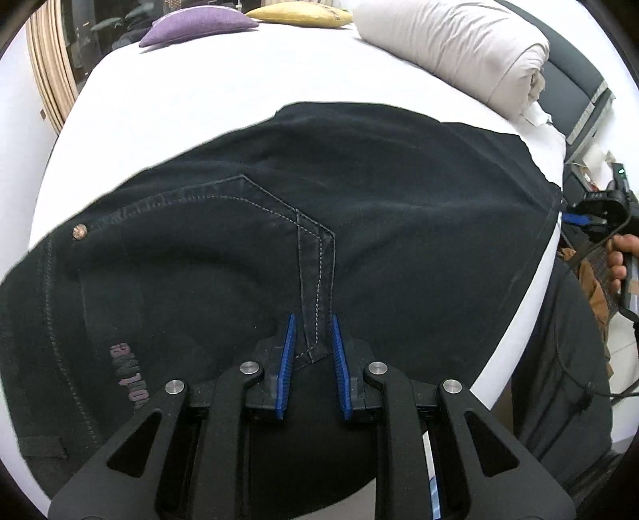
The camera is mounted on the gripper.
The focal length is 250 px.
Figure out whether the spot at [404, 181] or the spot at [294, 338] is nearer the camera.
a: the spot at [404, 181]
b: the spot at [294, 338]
b
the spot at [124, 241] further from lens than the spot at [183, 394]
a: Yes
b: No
a
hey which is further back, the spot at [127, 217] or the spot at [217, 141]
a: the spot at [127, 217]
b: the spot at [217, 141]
b
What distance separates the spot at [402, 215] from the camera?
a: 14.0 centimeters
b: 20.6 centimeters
a
